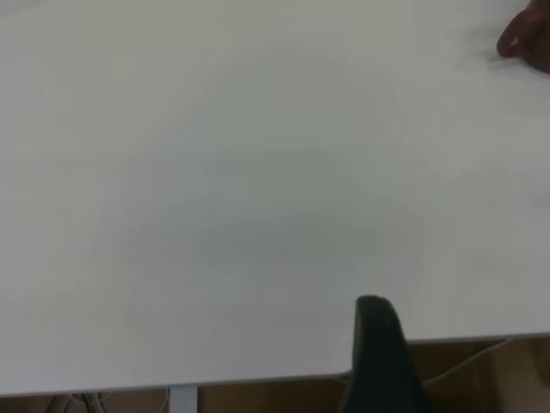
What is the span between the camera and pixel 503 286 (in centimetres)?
46.8

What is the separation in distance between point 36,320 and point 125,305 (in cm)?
7.7

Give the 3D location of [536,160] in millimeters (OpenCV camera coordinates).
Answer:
(251, -51, 522)

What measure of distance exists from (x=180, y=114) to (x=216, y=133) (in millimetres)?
45

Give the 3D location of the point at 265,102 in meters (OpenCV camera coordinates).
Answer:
(-0.016, -0.116, 0.557)

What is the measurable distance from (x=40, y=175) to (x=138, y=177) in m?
0.096

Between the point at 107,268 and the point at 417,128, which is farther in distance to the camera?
the point at 417,128

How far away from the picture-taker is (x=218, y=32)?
59.9cm

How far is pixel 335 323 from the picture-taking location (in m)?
0.456

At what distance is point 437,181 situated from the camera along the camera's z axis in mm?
513

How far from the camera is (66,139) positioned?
1.772ft

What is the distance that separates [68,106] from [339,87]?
28.6cm

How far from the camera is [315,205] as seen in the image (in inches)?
19.87

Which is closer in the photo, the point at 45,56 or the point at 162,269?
the point at 162,269

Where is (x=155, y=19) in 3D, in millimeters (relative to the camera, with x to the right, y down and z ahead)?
(-144, -222, 608)

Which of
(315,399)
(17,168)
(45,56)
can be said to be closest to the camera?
(17,168)

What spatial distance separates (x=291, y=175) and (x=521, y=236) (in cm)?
22.0

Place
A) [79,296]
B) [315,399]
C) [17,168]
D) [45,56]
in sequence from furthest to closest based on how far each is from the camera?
[315,399], [45,56], [17,168], [79,296]

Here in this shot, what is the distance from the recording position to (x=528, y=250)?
18.99 inches

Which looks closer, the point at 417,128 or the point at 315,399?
the point at 417,128

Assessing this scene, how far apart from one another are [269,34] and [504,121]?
0.885 ft

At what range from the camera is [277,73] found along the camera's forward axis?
0.573 metres

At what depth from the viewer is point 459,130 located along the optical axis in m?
0.538
